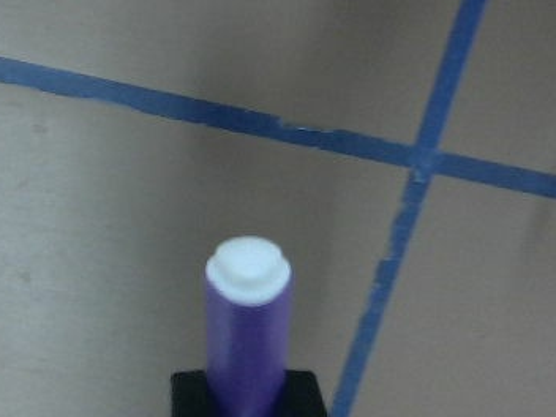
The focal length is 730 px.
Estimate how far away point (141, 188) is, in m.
0.305
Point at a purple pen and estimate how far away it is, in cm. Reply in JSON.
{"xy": [247, 269], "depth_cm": 12.8}
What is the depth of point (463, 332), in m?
0.329
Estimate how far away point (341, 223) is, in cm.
31.2
